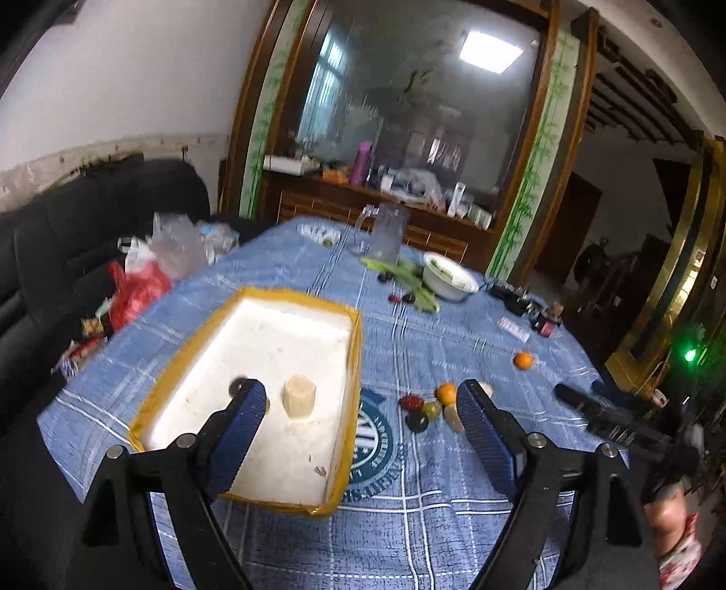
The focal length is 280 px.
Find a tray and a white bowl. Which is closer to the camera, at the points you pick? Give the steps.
Tray: pixel (268, 336), depth ~ 37.2 cm
White bowl: pixel (454, 287), depth ~ 58.1 cm
Compare the depths: 37.2 < 58.1
Closer to the camera: tray
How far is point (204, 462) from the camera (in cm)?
6.1
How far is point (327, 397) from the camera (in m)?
0.313
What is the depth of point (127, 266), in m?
0.719
